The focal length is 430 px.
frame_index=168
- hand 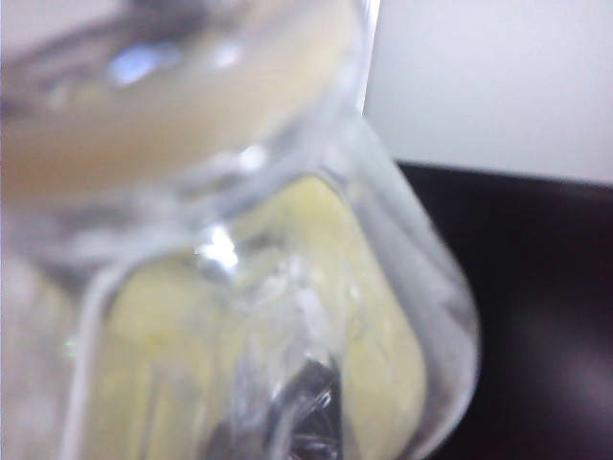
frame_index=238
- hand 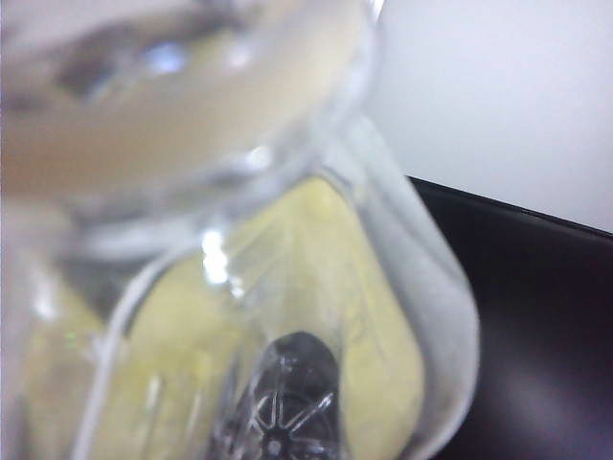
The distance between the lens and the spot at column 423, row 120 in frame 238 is 328 millimeters.
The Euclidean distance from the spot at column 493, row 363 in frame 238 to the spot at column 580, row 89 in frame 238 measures 206 millimeters.
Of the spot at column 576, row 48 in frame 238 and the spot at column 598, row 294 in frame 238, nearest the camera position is the spot at column 598, row 294 in frame 238.
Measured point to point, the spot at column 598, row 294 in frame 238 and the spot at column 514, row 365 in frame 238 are 52 millimeters apart.
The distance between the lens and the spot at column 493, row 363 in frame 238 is 221 millimeters.
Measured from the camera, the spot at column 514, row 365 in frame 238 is 218 millimeters away.
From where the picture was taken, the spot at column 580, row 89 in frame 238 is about 303 millimeters away.
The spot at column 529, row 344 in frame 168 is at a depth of 203 millimeters.
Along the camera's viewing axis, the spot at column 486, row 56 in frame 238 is 317 millimeters out.
